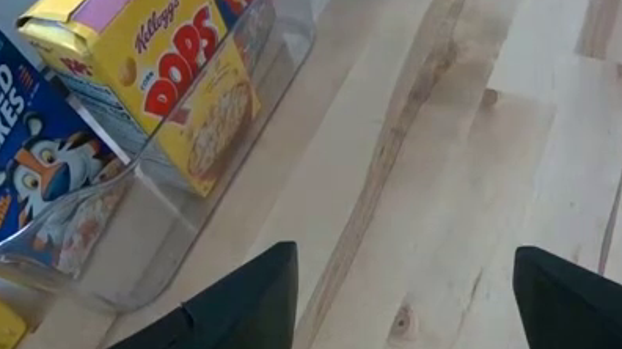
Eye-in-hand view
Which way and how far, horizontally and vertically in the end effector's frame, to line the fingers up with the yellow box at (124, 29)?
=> 10.8 cm left and 4.1 cm up.
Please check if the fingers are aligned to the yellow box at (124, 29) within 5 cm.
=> No.
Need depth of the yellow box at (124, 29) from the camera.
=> 20.7 cm.
